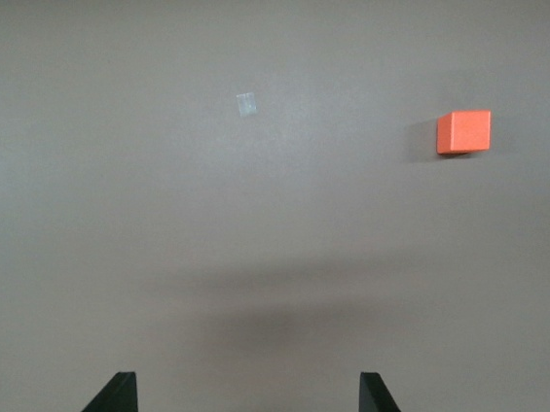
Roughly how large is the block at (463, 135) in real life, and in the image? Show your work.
Real size ≈ 5.4 cm
Opposite edges: (463, 110), (463, 153)
Size in pixels = 153 - 110 = 43 px
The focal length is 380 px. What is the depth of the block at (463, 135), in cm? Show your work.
Depth = focal length × real size / size in pixels = 380 × 5.4 / 43 = 47.7 cm
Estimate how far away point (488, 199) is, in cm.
52.9
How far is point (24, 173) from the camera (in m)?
0.549
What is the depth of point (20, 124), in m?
0.540
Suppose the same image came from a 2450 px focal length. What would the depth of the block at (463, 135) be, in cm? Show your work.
Depth = focal length × real size / size in pixels = 2450 × 5.4 / 43 = 307.7 cm
